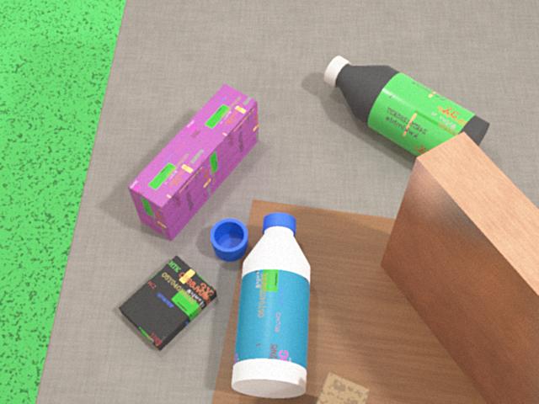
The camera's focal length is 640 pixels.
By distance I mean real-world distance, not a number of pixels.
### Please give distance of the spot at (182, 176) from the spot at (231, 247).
3 in.

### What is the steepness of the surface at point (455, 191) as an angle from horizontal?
0 deg.

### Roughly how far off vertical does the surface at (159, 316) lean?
90 deg.

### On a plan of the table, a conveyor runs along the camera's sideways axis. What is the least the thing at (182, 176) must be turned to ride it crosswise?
35 deg.

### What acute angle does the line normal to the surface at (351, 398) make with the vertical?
0 deg.

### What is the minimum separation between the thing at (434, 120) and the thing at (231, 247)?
7 in.

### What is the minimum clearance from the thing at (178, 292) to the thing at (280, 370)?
1 in.

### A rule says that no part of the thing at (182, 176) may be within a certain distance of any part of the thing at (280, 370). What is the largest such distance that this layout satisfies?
3 in.

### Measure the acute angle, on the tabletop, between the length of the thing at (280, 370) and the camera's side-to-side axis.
86 deg.

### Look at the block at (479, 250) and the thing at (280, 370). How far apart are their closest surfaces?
3 in.

